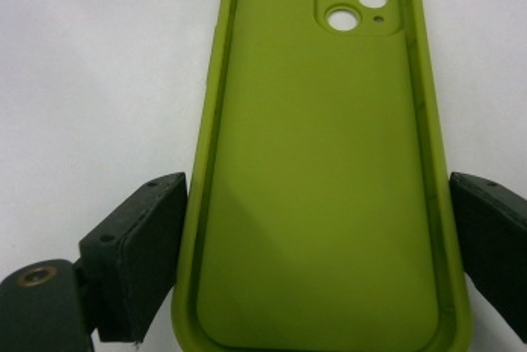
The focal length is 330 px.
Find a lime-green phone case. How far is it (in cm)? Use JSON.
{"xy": [320, 269], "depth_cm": 8.2}
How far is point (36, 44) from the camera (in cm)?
13.2
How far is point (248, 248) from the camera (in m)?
0.09
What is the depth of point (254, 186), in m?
0.09
